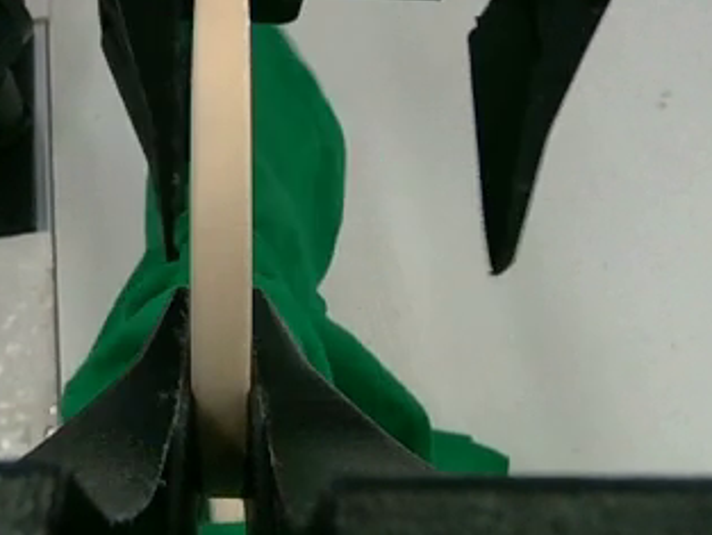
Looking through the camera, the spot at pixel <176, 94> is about 220 millimetres away.
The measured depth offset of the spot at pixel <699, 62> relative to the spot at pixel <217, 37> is 606 millimetres.
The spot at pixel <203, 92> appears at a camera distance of 106 millimetres.
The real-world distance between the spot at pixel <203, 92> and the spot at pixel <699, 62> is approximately 686 millimetres.
